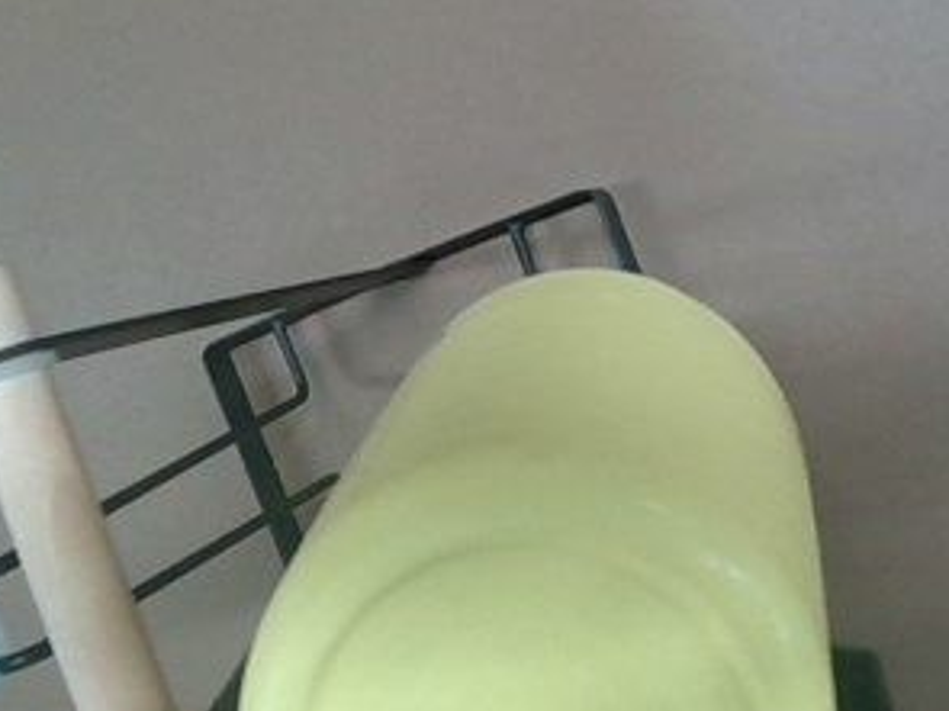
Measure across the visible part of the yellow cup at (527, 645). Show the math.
Physical size ≈ 5.5 cm
Edges: (255, 645), (825, 645)
Size in the image = 825 - 255 = 570 px
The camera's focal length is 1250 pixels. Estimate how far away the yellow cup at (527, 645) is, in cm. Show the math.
Distance from the camera = focal length · physical size / size in the image = 1250 · 5.5 / 570 = 12.1 cm
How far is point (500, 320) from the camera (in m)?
0.187
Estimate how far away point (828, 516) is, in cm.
34.7
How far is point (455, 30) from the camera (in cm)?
35.9
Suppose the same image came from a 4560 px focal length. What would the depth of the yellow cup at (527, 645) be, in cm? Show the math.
Distance from the camera = focal length · physical size / size in the image = 4560 · 5.5 / 570 = 44.0 cm
